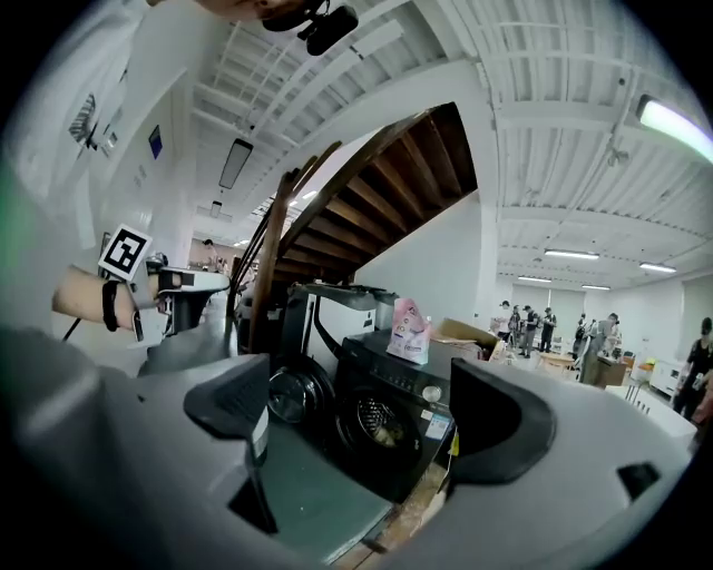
- Tell me the depth offset from the point at x=369, y=366 to the point at x=389, y=311. Tell me briefly.
- By about 102cm.
- Tell me the depth offset from the point at x=349, y=214 to the point at x=426, y=213. Tell me briefly.
- By about 34cm.
- Tell me the depth offset from the point at x=360, y=308 to the point at x=314, y=241. Tell me briefly.
- By about 73cm.
- From the camera, how far is the point at x=359, y=164? Tell me briefly.
- About 112cm from the camera.
- Distance from the point at x=359, y=164 to the point at x=369, y=366? Tell me briefly.
- ~133cm
- How far from the point at x=426, y=213 is the point at x=360, y=308? Tell me briefly.
- 157cm or so.
